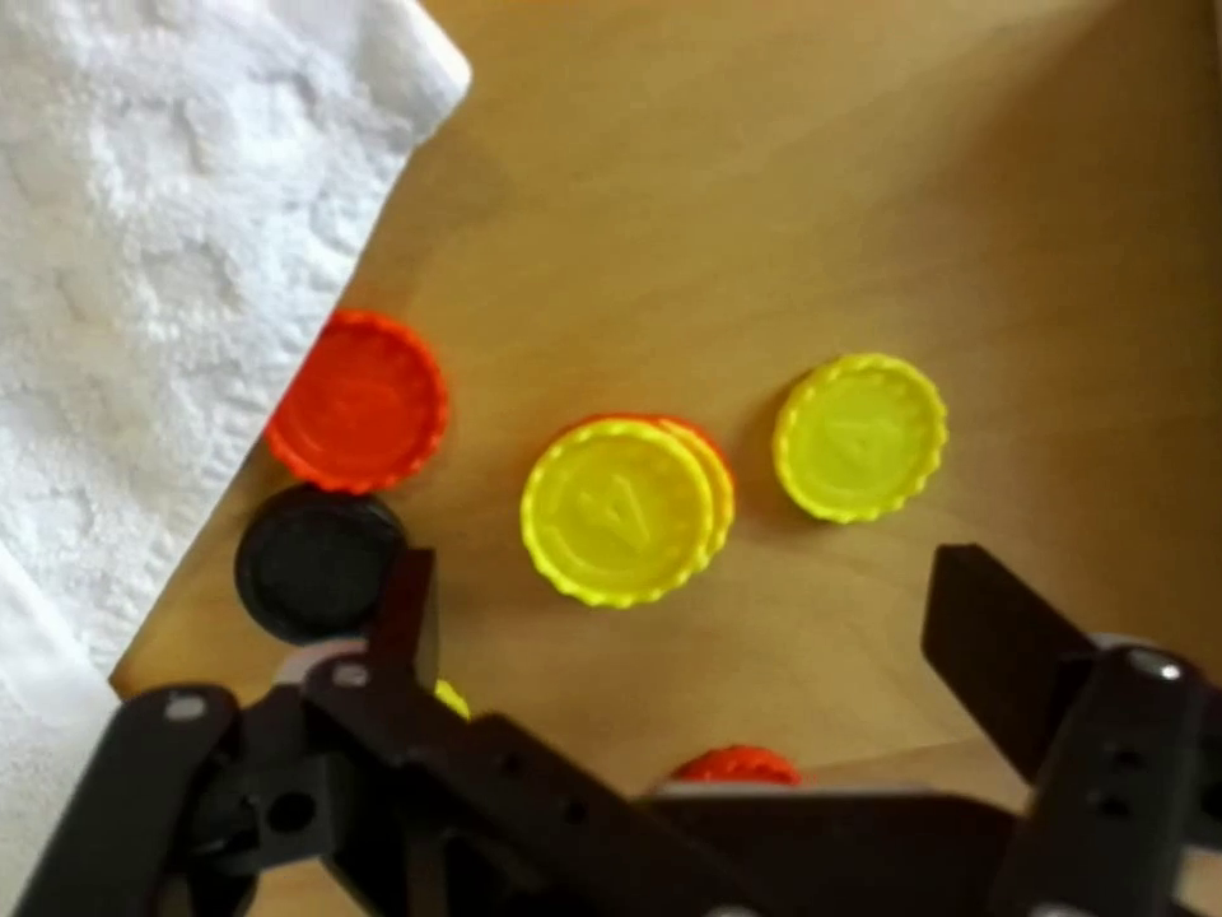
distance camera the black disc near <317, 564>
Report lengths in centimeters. ~16.9 cm
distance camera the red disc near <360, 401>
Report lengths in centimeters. ~15.8 cm
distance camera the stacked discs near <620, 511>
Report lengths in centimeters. ~15.5 cm
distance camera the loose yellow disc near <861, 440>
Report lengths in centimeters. ~17.1 cm
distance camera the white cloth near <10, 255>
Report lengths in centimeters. ~13.7 cm
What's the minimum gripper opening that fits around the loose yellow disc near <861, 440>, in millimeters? ~33 mm
